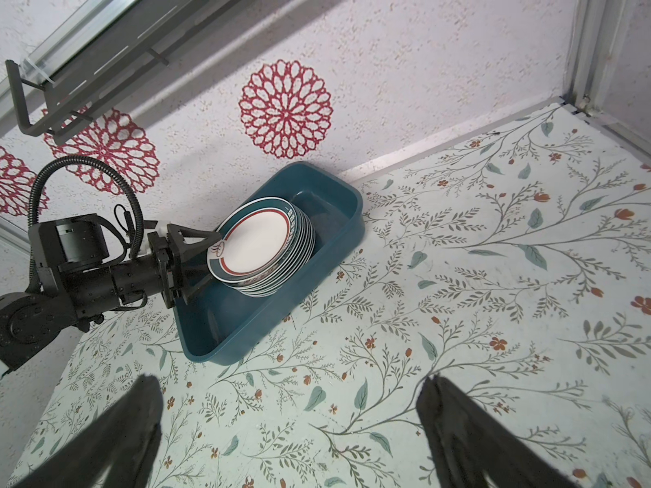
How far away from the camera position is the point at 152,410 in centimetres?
8.5

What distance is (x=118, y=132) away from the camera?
0.481 meters

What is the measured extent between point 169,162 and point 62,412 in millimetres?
537

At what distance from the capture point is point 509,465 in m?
0.067

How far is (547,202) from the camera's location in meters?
0.387

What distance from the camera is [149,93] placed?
1.446ft

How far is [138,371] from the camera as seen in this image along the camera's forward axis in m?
0.500

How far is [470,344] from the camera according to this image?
326 millimetres

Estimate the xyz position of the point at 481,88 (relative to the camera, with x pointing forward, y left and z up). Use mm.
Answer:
(499, -267, 254)

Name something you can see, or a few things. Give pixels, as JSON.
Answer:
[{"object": "dark teal plastic bin", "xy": [331, 236]}]

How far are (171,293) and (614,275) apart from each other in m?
0.538

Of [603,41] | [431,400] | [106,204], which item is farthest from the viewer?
[106,204]

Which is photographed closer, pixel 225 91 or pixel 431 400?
pixel 431 400

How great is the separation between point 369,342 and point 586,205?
0.306 m

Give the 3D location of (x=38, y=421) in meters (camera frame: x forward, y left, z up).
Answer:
(0.532, 0.617, -0.358)

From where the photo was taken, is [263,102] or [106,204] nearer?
[263,102]

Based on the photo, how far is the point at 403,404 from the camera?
0.315 metres

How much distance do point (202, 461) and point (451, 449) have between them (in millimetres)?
403
